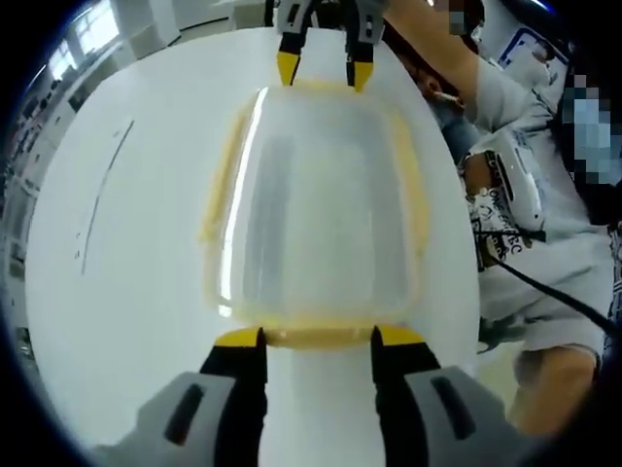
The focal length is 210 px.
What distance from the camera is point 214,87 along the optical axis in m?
0.26

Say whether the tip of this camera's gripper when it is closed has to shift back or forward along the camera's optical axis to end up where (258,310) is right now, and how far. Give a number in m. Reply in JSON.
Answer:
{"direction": "forward", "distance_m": 0.047}

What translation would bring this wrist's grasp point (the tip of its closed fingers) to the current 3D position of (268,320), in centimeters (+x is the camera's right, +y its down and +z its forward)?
(-4.0, 2.8, 4.5)

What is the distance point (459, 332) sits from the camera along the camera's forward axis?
182 mm

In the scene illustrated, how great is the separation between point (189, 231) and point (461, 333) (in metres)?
0.33

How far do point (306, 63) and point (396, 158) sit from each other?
26.4 cm

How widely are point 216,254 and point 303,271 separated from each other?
87 mm

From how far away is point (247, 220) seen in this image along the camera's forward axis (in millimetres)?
196

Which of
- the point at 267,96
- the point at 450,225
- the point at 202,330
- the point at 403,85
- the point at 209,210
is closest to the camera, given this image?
the point at 202,330

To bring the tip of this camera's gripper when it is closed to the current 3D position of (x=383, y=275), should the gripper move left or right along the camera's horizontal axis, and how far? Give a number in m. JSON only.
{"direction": "right", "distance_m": 0.069}

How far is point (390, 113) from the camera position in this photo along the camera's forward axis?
267 mm

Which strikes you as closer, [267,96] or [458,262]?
[458,262]

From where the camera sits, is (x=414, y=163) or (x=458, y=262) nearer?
(x=458, y=262)

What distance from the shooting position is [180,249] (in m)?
0.18

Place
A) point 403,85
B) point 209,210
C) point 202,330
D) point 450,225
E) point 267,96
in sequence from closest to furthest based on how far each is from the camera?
point 202,330
point 209,210
point 450,225
point 267,96
point 403,85

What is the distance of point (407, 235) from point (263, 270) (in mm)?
154

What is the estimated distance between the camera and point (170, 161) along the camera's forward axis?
20.7cm

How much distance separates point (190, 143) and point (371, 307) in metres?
0.29

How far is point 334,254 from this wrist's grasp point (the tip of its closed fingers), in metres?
0.08

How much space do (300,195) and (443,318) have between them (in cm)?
21.2

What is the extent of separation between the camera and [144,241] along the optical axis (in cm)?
17.5

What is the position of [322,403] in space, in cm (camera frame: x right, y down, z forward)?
(0.6, 16.7, 15.0)

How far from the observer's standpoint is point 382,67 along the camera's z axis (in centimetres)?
32.2

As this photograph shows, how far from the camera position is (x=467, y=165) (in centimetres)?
29.1

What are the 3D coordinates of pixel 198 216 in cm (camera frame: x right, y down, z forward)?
(-12.4, -1.7, 19.1)

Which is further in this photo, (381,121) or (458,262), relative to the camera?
(381,121)

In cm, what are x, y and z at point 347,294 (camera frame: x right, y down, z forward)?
(2.9, 5.7, 18.4)
